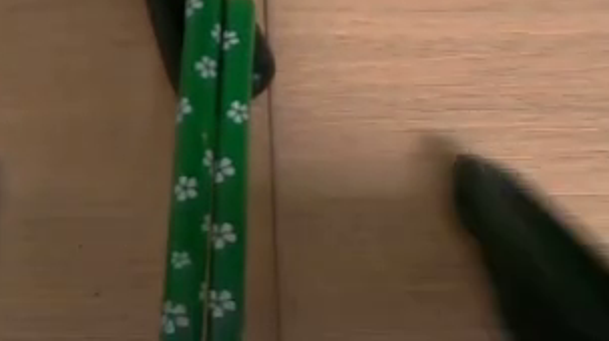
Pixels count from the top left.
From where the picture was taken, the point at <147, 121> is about 0.154 m away.
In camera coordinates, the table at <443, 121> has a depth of 0.163 m.
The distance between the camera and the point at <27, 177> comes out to 0.147 m.
